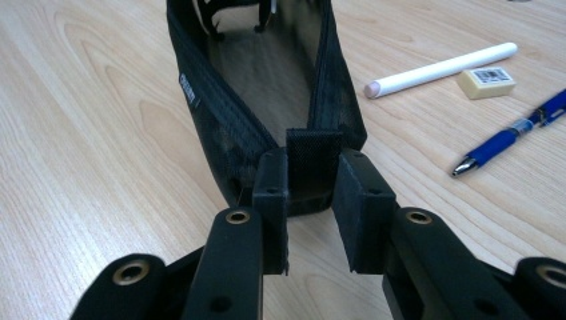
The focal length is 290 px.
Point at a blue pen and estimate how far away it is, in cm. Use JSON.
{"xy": [550, 110], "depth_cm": 20.6}
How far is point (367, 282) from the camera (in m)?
0.15
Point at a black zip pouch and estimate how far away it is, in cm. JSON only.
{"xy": [266, 82], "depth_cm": 23.2}
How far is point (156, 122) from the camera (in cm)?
20.9
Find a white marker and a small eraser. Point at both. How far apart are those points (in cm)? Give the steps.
White marker: pixel (390, 84), depth ≈ 21.8 cm
Small eraser: pixel (483, 83), depth ≈ 21.7 cm
Gap across the image ≈ 7.0 cm
Depth gap = 21.8 - 21.7 = 0.1 cm
Total distance = √(gap across the image² + depth gap²) = √(7.0² + 0.1²) = 7.0 cm
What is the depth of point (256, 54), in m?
0.25
